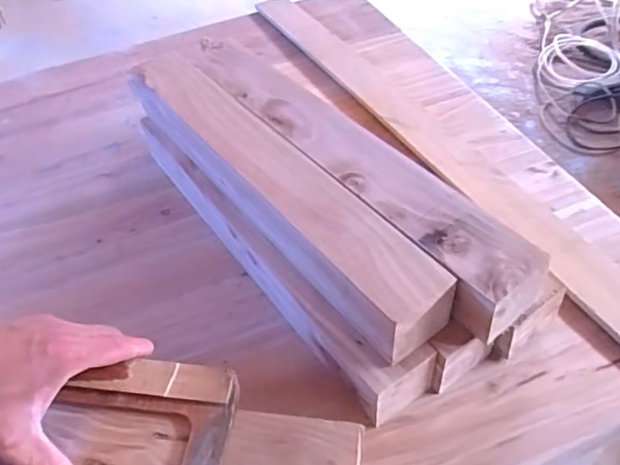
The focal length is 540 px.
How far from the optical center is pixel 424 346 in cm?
41.1

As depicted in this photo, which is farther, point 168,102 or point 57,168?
point 57,168

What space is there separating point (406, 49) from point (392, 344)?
57.3cm

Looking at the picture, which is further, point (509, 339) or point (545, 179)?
point (545, 179)

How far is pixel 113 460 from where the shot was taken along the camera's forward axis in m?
0.370

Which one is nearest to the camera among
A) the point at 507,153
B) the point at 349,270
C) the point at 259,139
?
the point at 349,270

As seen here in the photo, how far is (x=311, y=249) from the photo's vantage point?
42.0 cm

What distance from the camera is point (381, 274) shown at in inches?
15.21

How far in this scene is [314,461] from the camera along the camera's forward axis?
36.0 centimetres

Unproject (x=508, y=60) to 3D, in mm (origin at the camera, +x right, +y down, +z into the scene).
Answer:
(618, -534, 1693)

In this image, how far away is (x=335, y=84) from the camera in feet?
2.495

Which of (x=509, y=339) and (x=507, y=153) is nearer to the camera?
(x=509, y=339)

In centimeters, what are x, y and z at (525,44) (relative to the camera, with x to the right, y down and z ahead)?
(70.2, -61.1, 177.1)

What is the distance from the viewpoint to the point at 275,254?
0.479 m

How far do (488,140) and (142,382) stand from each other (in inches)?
19.00

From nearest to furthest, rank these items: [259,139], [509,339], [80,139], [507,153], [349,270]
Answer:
[349,270]
[509,339]
[259,139]
[507,153]
[80,139]

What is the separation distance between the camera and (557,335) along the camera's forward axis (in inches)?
18.69

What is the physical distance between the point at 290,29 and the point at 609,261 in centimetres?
59.6

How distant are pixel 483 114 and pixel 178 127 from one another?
0.385 meters

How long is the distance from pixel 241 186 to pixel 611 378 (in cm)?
34.9

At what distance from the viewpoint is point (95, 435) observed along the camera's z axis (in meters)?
0.383

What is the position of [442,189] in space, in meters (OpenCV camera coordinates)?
(0.106, -0.034, 0.436)

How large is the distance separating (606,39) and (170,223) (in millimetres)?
1690
